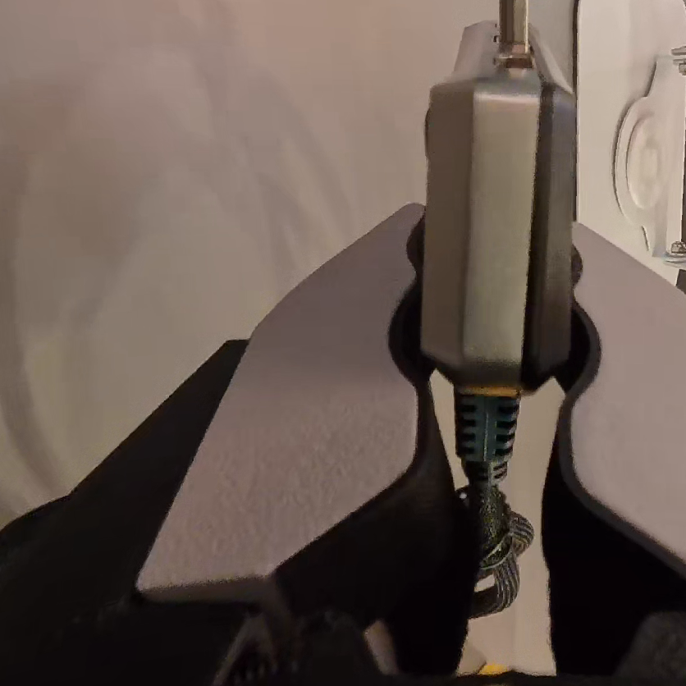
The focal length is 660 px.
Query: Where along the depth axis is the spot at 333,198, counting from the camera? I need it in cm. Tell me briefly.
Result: Depth: 24.8 cm.
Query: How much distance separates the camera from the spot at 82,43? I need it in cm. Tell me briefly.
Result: The depth is 18.5 cm.
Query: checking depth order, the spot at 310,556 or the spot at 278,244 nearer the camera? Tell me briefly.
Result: The spot at 310,556 is in front.
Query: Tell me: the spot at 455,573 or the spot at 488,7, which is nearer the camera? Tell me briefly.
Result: The closer one is the spot at 455,573.
